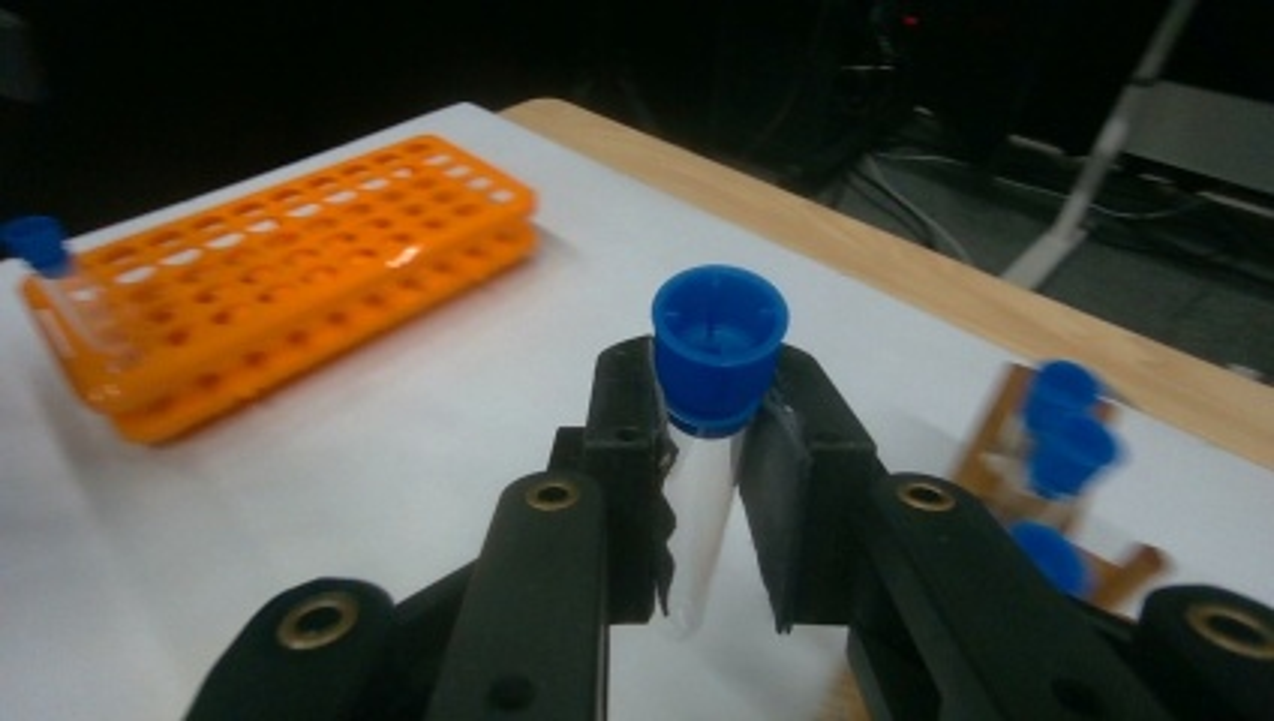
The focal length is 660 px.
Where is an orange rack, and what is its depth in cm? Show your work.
Position in the image: (301, 271)
Opposite edges: (66, 374), (501, 170)
Size in the image = √((501 − 66)² + (374 − 170)²) = 480 px
Actual size ≈ 24.1 cm
Distance from the camera = focal length × actual size / size in the image = 660 × 24.1 / 480 = 33.1 cm
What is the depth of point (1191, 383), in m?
0.371
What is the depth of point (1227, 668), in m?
0.048
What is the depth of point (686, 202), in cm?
51.6
